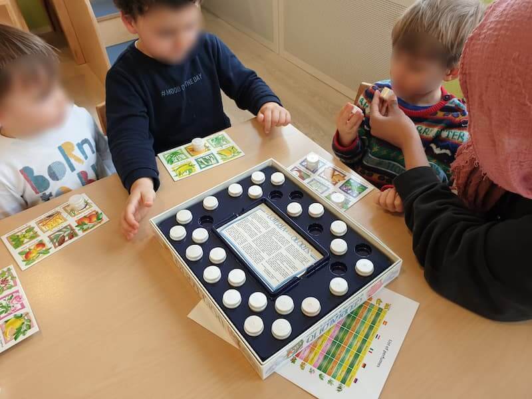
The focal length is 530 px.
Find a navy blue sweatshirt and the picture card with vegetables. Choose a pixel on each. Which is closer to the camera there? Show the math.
Navy blue sweatshirt: at (173, 102), depth ≈ 105.6 cm
Picture card with vegetables: at (201, 157), depth ≈ 91.9 cm
Compare the depths: 91.9 < 105.6
Closer to the camera: picture card with vegetables
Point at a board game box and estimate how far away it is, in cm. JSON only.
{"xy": [274, 261], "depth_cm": 71.4}
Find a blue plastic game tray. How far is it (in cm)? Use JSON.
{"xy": [294, 287], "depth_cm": 68.7}
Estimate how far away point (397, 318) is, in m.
0.689
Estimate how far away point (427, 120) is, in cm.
95.7
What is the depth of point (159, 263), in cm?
76.2
